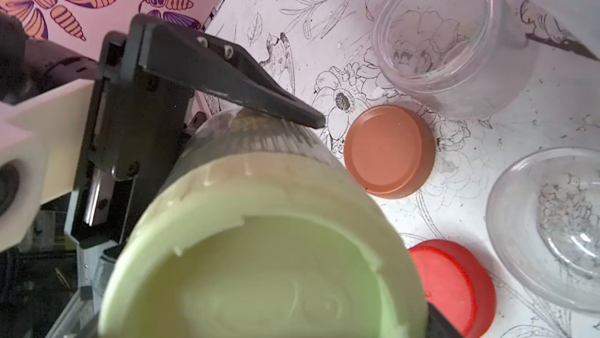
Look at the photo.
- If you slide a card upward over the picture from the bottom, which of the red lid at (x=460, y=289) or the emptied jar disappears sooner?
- The red lid
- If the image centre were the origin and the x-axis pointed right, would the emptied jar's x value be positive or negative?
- Positive
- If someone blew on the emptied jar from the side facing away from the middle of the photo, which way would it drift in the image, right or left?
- Left
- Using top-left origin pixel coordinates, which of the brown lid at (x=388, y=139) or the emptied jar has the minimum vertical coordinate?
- The emptied jar
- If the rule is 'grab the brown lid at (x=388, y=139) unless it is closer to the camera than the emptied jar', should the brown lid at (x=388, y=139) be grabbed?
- Yes
